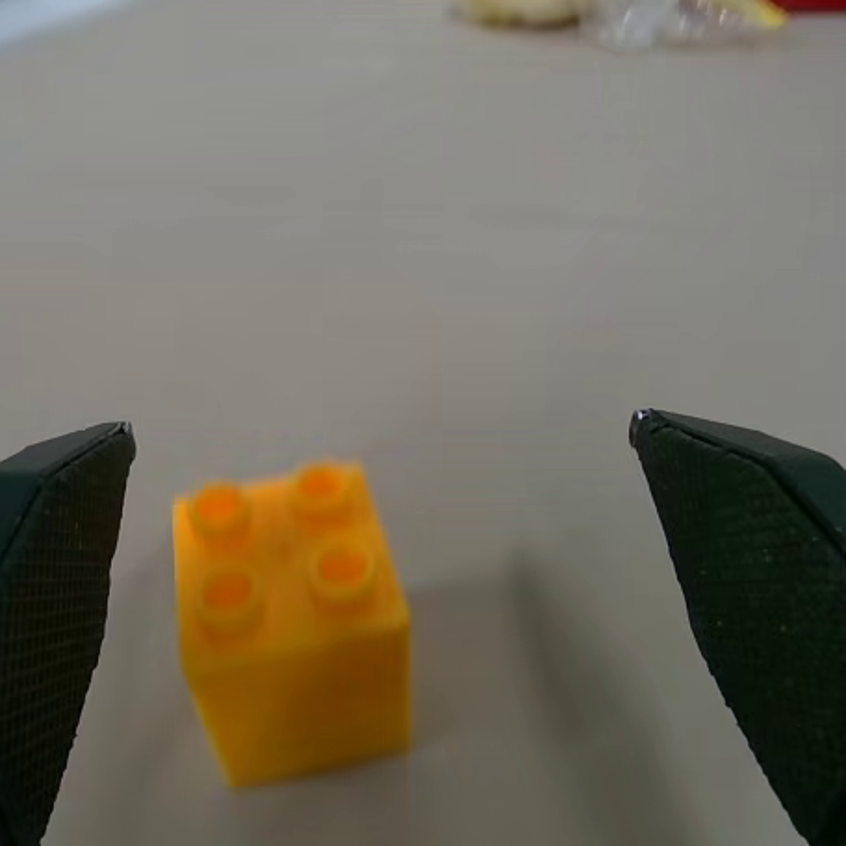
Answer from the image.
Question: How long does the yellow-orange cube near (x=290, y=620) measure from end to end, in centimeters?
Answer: 4.8 centimetres

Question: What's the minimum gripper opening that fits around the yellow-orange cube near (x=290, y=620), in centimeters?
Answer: 3.2 centimetres

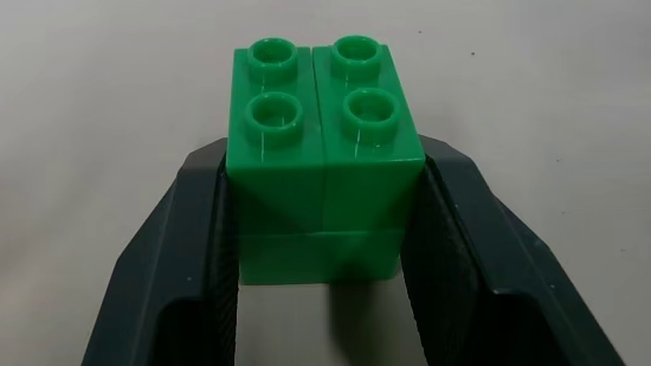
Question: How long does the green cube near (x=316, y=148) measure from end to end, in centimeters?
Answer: 4.7 centimetres

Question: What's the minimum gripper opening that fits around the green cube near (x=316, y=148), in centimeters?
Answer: 3.2 centimetres

